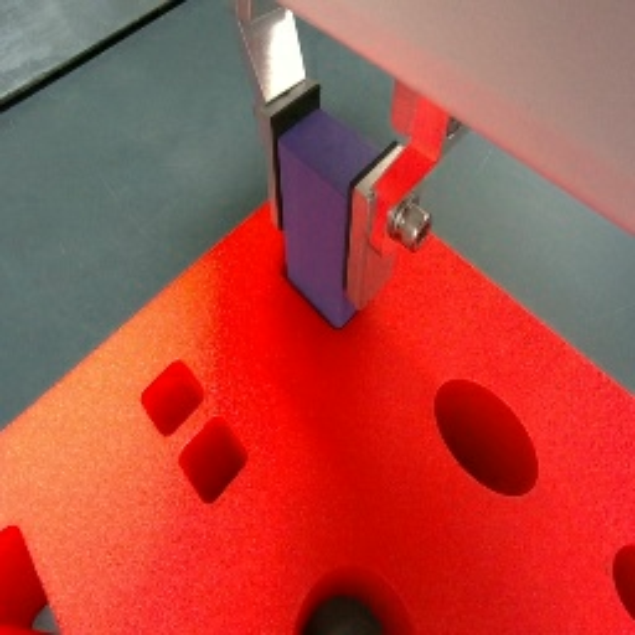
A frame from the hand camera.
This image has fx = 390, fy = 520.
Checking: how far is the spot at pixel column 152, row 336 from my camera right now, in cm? 15.3 cm
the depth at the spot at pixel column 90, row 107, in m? 0.311 m
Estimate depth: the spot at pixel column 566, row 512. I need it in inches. 4.8 in
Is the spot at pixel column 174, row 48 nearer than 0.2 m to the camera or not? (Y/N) N
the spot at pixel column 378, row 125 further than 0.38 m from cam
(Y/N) N
